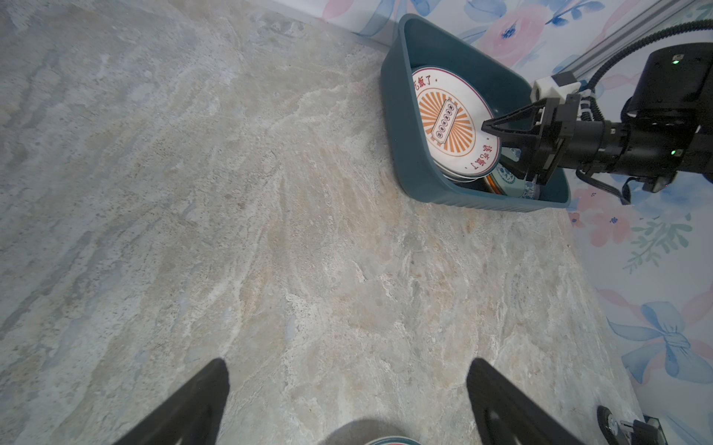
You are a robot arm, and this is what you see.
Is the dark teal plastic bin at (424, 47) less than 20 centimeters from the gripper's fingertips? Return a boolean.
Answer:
false
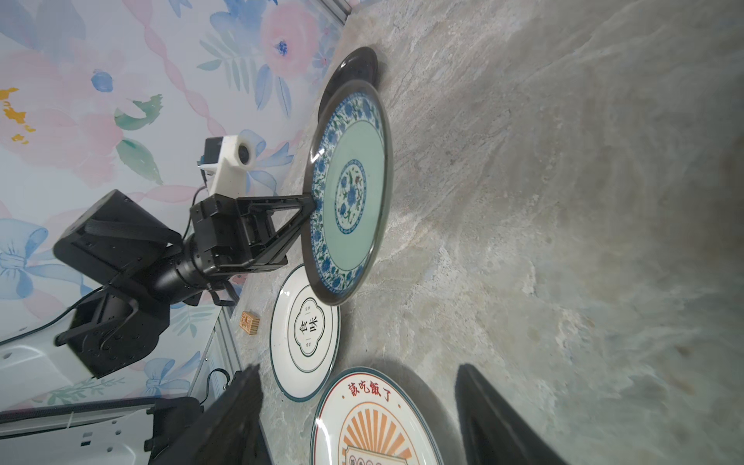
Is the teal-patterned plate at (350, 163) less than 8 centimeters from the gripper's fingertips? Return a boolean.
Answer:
false
